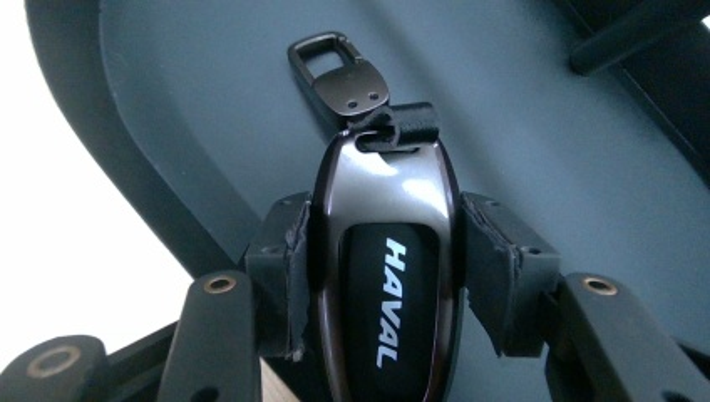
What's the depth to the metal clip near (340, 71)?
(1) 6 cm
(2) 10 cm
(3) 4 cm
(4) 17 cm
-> (2) 10 cm
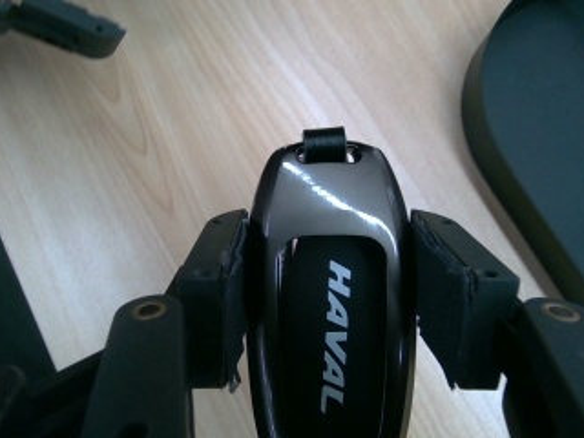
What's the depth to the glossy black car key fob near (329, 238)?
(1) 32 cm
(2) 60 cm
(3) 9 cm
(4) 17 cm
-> (3) 9 cm
